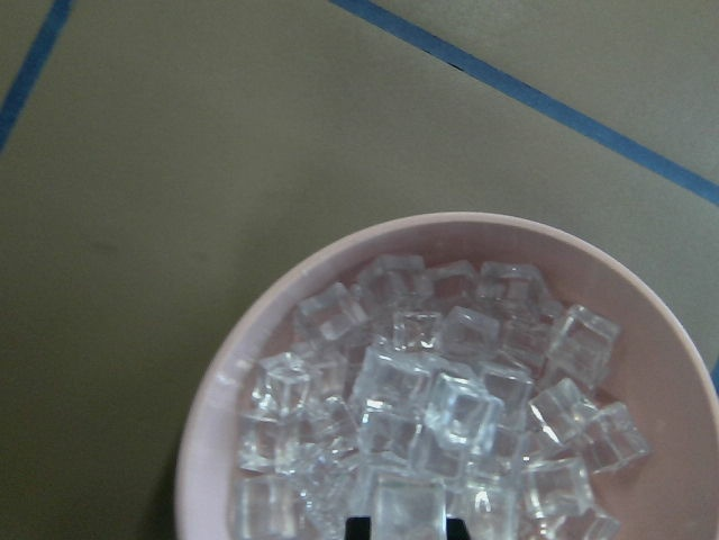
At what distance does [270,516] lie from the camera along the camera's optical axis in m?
0.222

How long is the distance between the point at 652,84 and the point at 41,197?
0.336 meters

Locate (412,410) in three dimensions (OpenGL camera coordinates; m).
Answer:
(0.022, -0.060, -0.218)

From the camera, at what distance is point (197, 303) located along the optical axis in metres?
0.272

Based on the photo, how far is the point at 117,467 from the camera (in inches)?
10.64

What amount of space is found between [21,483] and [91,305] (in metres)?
0.098

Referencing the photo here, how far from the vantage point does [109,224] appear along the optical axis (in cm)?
26.8

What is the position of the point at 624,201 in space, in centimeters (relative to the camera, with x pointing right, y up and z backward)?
(14.8, 3.7, -29.2)

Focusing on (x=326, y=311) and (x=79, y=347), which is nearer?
(x=326, y=311)

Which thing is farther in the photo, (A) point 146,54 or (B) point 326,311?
(A) point 146,54

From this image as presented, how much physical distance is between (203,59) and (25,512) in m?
0.252

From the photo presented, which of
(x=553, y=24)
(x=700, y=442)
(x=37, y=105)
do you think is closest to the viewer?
(x=700, y=442)

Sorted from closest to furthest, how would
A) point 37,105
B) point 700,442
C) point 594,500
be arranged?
point 700,442 → point 594,500 → point 37,105

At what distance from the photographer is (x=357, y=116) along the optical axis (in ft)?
0.913

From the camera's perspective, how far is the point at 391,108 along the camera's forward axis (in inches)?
11.02

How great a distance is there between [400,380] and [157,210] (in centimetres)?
15.3

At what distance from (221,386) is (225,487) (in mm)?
58

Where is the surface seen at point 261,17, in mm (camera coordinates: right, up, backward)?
(-52, 132, -273)

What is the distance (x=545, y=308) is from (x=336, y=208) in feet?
0.385

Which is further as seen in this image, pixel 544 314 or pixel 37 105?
pixel 37 105

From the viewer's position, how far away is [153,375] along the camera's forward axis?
27.1 centimetres

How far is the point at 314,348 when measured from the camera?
0.227 meters

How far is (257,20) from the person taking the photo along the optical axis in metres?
0.273
